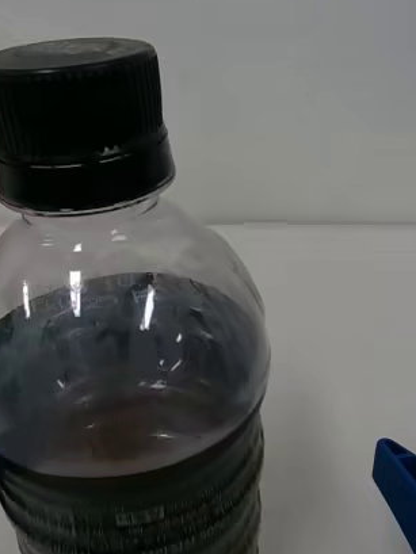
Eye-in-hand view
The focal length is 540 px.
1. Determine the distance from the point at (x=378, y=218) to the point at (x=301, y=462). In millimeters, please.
257 millimeters
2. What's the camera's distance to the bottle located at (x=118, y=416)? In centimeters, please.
9.7 centimeters
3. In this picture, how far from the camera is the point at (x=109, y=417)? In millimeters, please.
96 millimeters
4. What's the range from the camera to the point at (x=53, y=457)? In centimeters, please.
9.7 centimeters
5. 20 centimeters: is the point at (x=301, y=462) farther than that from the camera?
yes
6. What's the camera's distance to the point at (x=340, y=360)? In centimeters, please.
29.6 centimeters
